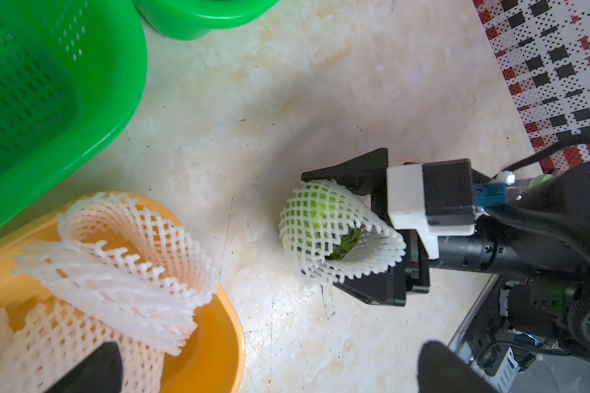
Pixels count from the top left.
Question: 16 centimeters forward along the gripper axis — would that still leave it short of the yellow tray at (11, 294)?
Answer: No.

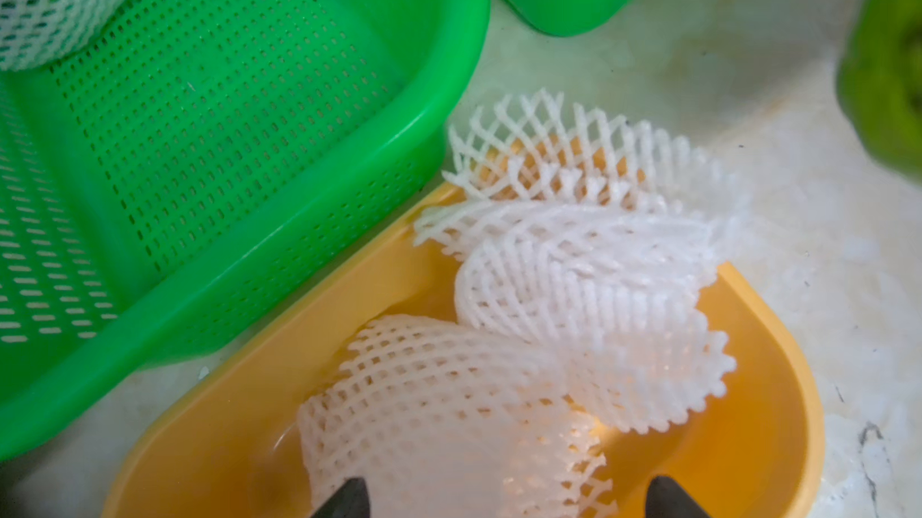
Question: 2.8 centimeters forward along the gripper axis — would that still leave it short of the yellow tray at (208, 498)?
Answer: Yes.

